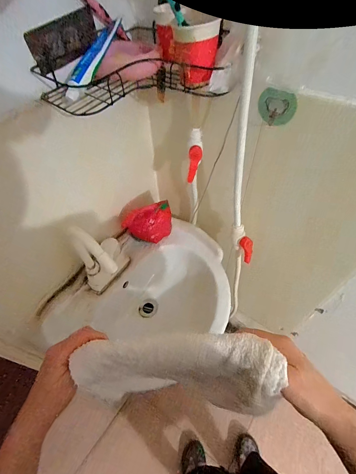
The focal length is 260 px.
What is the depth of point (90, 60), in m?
0.40
